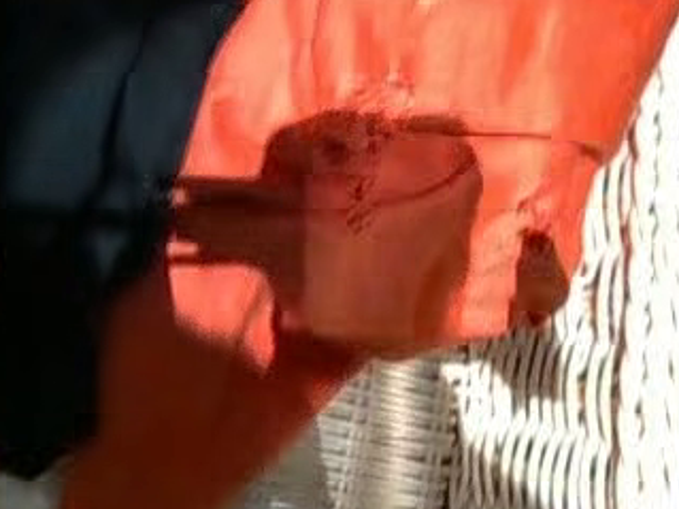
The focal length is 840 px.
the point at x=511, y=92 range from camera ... 0.182 metres.
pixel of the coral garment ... x=492, y=50
